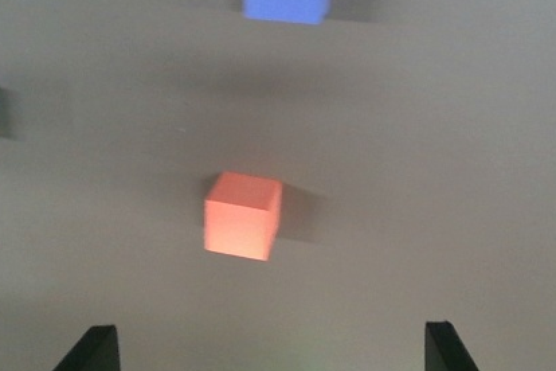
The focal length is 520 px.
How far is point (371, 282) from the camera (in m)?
0.586
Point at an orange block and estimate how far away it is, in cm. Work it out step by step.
Pixel: (242, 204)
Edge pixels: (234, 254), (248, 174)
Size in the image = √((248 − 234)² + (254 − 174)²) = 81 px
Actual size ≈ 8.3 cm
Depth = focal length × actual size ÷ size in the image = 520 × 8.3 ÷ 81 = 53.3 cm
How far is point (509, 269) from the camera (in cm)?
54.7
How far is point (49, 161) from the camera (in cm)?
59.8
